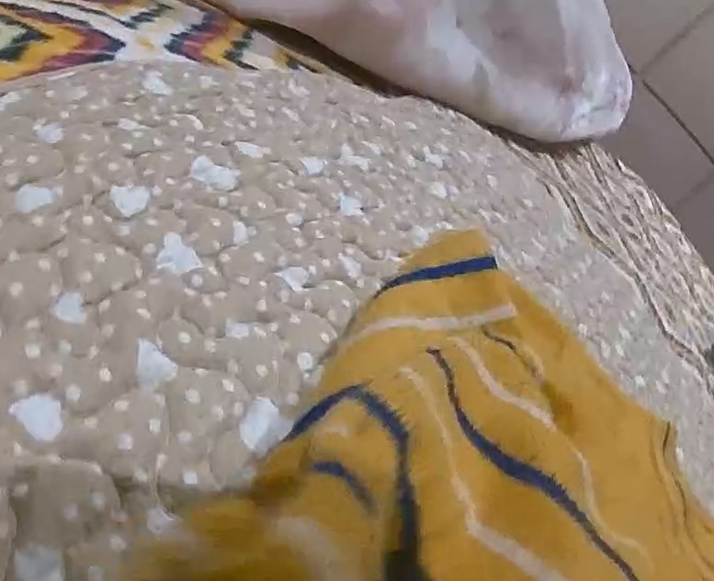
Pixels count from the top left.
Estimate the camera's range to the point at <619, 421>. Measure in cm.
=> Around 24.6 cm.
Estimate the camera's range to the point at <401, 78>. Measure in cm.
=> Around 41.8 cm.
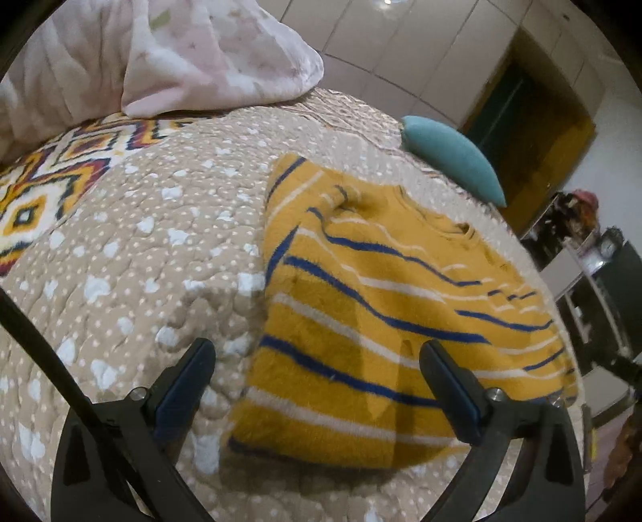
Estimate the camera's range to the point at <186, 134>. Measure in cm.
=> Around 22.7 cm.
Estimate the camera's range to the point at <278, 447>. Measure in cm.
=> Around 7.2 cm.
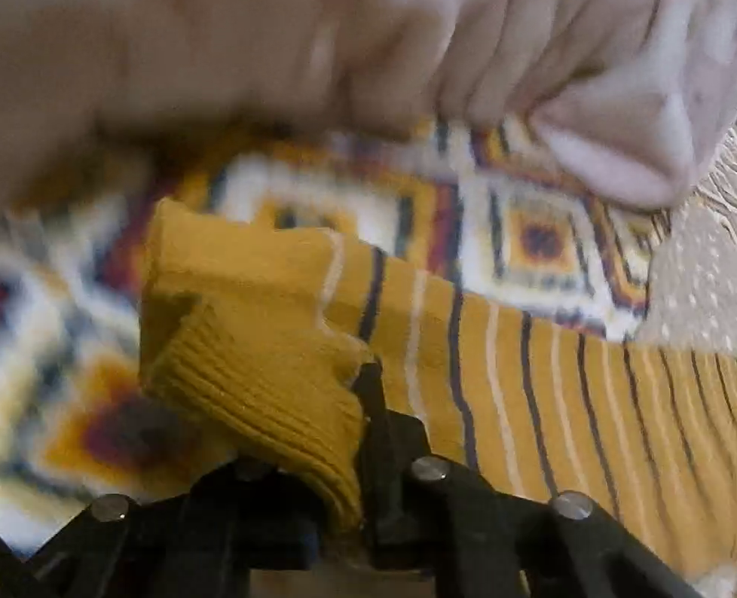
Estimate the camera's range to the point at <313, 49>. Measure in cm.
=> Around 16.5 cm.
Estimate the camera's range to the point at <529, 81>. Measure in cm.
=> Around 29.0 cm.
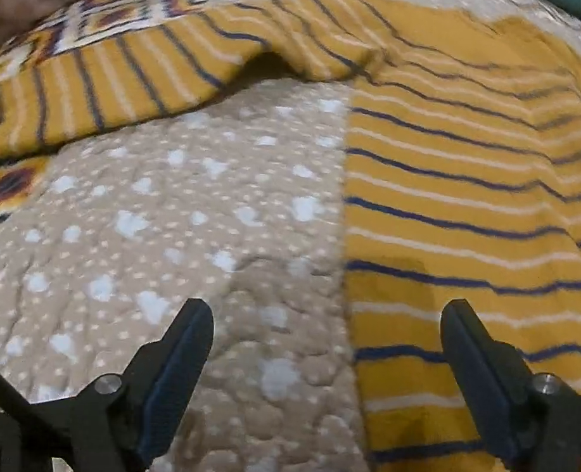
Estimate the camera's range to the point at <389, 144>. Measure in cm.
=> Around 23.9 cm.
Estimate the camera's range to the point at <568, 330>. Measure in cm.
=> Around 16.3 cm.
